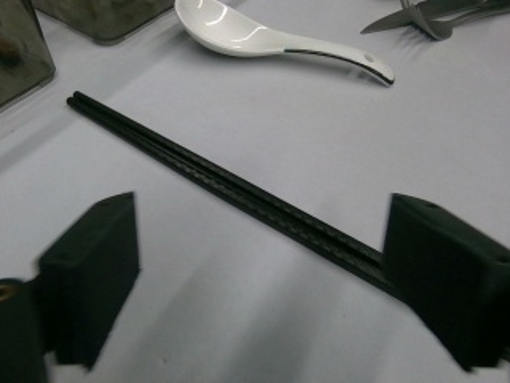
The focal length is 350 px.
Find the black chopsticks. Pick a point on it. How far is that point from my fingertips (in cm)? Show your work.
Where the fingertips would meet: pixel (260, 214), depth ≈ 11.4 cm
Black chopsticks: pixel (212, 171), depth ≈ 15.7 cm
Ahead = object depth - fingertip depth = 15.7 - 11.4 = 4.3 cm
Right of the fingertips ≈ -1.8 cm
Down from the fingertips ≈ -1.7 cm
Distance = sqrt(ahead^2 + right^2 + down^2) = sqrt(4.3^2 + (-1.8)^2 + (-1.7)^2) = 5.0 cm
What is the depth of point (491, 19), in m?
0.266
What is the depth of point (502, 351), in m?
0.064
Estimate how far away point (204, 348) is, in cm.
11.8
